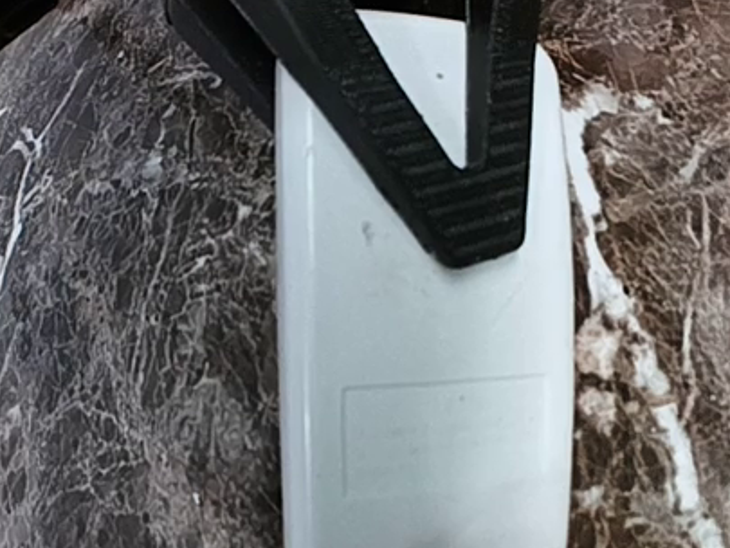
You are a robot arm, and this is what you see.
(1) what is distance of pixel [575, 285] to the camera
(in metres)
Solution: Roughly 0.141 metres.
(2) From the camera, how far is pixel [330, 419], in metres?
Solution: 0.094 metres from the camera.
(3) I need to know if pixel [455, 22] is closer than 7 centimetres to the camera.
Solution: no
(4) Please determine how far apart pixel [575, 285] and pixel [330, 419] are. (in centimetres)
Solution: 7.5 centimetres or so.
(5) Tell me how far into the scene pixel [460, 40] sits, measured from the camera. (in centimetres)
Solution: About 10.4 centimetres.
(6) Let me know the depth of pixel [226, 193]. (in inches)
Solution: About 7.7 inches from the camera.
